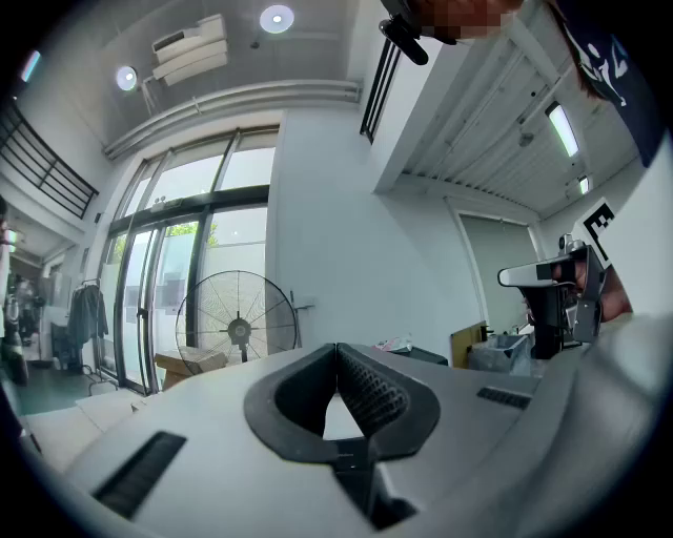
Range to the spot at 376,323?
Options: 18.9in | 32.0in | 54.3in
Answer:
54.3in
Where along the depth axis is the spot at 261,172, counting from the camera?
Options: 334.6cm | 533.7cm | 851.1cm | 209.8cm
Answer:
209.8cm
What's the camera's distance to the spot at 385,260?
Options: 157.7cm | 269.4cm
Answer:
157.7cm
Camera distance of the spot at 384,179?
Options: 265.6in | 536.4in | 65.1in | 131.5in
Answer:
65.1in
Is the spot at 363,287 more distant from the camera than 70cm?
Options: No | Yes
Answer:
Yes
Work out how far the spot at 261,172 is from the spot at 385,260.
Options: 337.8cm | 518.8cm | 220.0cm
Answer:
220.0cm
